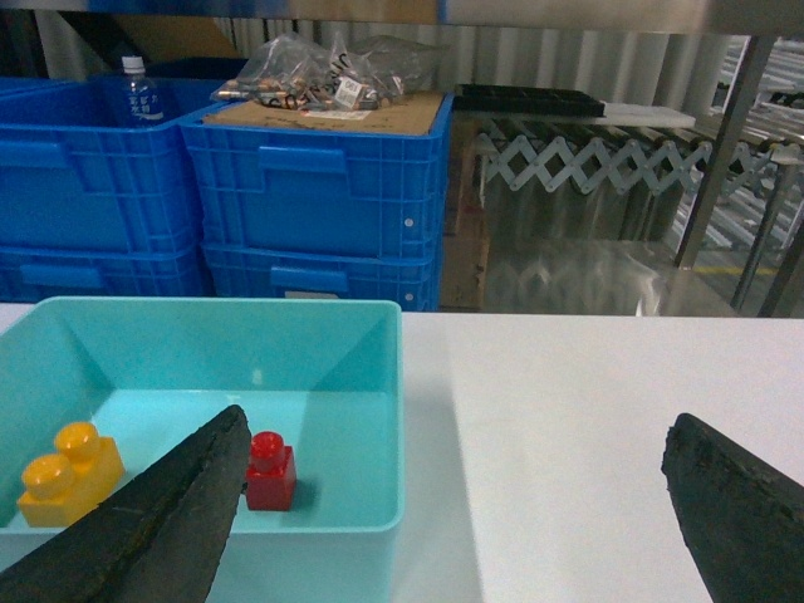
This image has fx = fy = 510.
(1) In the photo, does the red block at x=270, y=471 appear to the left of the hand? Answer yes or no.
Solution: yes
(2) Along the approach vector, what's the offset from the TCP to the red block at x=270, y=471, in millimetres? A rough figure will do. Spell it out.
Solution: one hundred sixty-eight millimetres
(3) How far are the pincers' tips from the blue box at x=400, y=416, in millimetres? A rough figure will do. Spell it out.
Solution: two hundred seventeen millimetres
